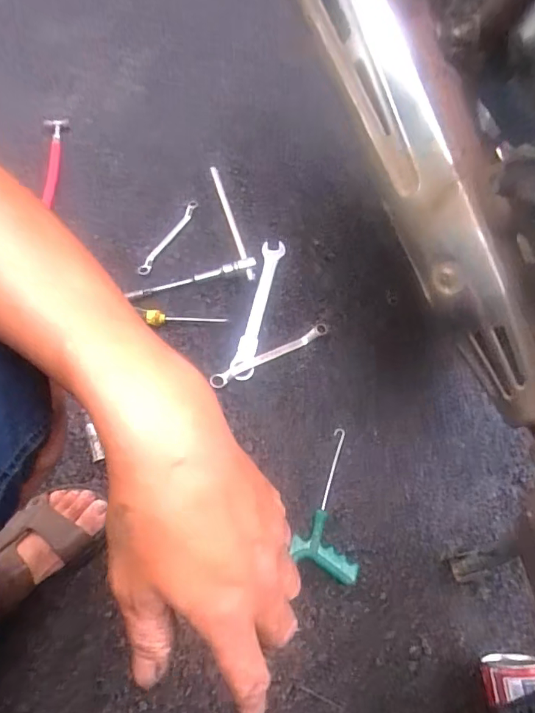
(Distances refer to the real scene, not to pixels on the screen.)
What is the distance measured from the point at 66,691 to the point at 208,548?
1.634 ft

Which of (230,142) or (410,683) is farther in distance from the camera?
(230,142)

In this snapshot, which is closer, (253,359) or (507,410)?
(507,410)

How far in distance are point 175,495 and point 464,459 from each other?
53.4cm

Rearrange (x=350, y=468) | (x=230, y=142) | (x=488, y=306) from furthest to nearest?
(x=230, y=142) > (x=350, y=468) > (x=488, y=306)

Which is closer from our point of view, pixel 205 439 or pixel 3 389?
pixel 205 439

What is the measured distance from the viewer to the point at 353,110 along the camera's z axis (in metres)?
0.713

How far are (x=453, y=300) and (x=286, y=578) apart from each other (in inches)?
10.10

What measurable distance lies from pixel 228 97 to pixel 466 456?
692 millimetres

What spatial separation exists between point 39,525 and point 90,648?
15.4cm

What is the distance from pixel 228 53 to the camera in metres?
0.753

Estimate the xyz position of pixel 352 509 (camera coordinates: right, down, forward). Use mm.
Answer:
(111, 200, 625)

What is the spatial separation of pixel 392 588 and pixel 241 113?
0.756 meters

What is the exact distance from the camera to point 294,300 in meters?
0.722

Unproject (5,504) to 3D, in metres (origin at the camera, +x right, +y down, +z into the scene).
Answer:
(-0.187, 0.105, 0.340)

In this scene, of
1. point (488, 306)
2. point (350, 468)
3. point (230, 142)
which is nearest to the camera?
point (488, 306)

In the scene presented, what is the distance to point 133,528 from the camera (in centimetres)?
19.9

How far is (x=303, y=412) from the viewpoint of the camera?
2.211 ft

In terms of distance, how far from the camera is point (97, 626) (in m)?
0.568

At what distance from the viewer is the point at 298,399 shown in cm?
68.1

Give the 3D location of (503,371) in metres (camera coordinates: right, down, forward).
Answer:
(0.189, 0.012, 0.385)

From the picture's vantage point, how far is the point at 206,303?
71.1 cm

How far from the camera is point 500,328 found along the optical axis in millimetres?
374
